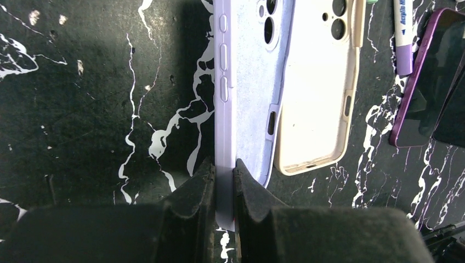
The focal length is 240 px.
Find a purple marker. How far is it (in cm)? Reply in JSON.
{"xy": [404, 38], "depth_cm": 21.8}
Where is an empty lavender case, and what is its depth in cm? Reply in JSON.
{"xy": [249, 82], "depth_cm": 16.0}
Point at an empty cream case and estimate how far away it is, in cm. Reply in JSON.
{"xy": [321, 93], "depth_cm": 19.7}
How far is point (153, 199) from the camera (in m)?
0.171
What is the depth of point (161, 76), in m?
0.148
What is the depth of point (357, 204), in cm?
28.3
